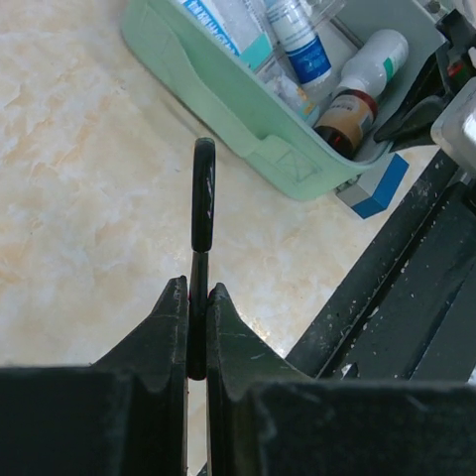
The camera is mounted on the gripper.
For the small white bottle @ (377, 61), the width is 41 millimetres.
